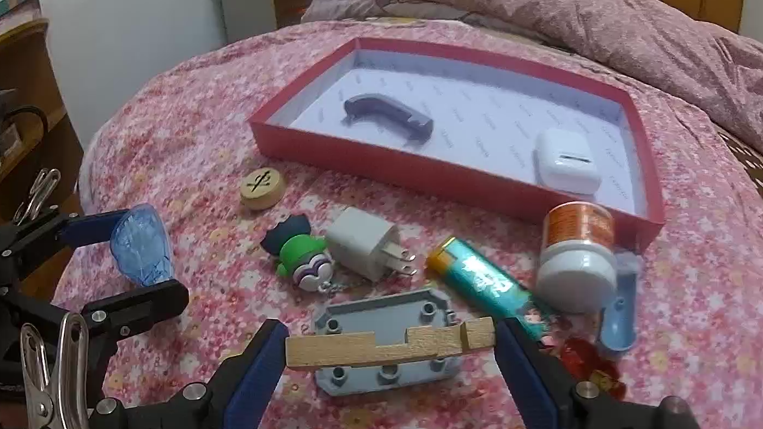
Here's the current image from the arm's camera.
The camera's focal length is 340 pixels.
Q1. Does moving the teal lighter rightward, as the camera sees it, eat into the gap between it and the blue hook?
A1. Yes

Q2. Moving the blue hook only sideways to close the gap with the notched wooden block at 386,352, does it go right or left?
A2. Left

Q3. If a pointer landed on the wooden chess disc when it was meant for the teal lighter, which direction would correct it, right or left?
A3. Right

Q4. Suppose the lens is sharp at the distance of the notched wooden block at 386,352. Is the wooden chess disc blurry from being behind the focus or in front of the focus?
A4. Behind the focus

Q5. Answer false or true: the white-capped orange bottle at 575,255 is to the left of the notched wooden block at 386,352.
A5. False

